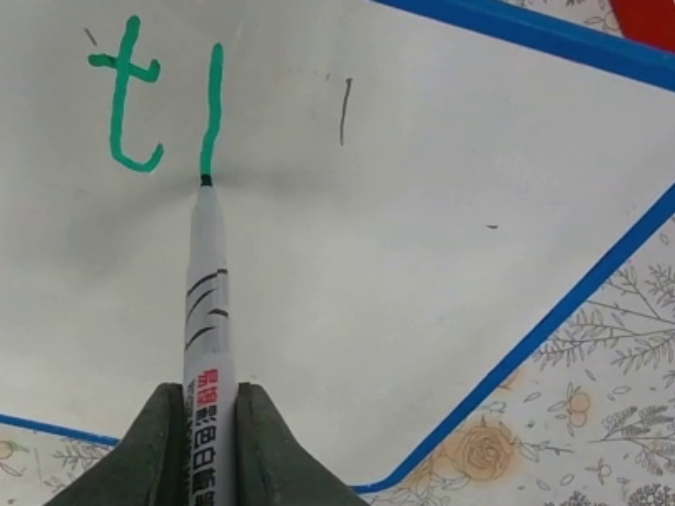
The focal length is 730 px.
### Less than 0.2 metres from the camera: is that where the surface at (600, 298) is? Yes or no?
No

### Please give distance of the surface at (162, 117) from the surface at (319, 24). Reply in plain English.
About 0.043 metres apart.

### The grey marker @ (208, 306) — depth? Reply in plain English.
Approximately 0.144 metres.

### How far away from the viewer does the surface at (319, 24) sit? Reply in plain English.
Approximately 0.154 metres.

### Report the depth value at the surface at (162, 117). Reply in plain English.
Its depth is about 0.169 metres.

